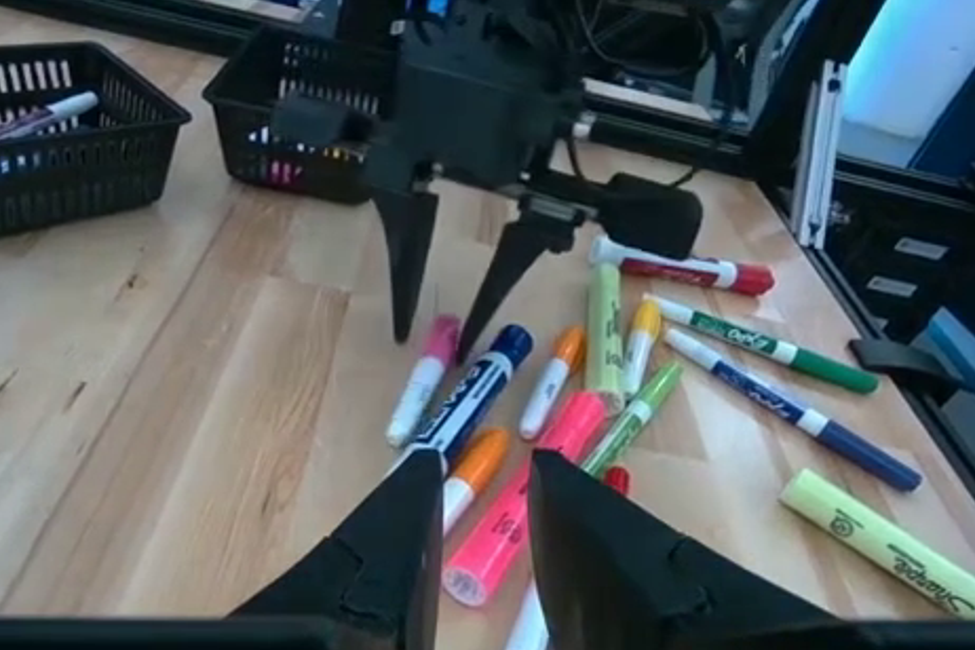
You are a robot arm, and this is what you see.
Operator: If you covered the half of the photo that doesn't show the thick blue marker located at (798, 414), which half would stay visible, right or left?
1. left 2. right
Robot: 2
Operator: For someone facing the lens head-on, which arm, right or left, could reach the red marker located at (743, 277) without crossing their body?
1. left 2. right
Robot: 1
